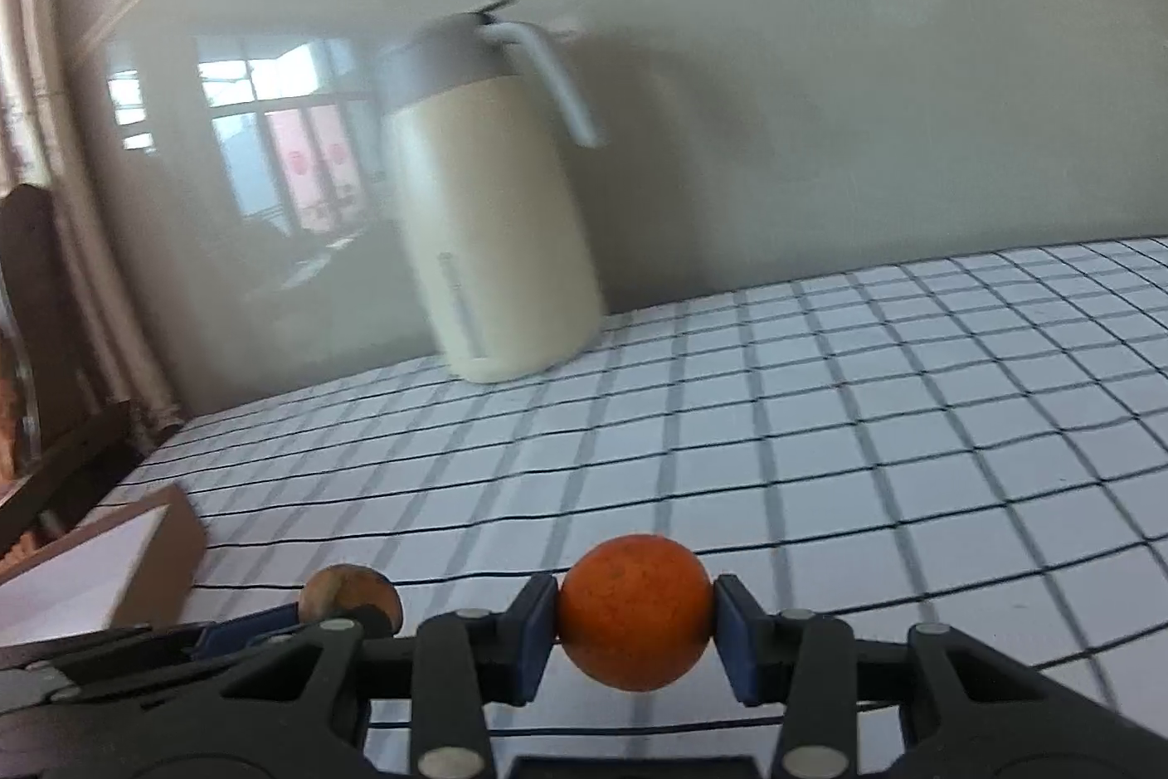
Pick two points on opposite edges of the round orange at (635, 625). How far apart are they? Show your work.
Real size ≈ 3.6 cm
Endpoints: (635, 534), (635, 691)
Size in the image = 691 − 534 = 157 px
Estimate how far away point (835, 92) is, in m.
0.435
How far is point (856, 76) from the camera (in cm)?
42.5
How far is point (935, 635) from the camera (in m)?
0.085
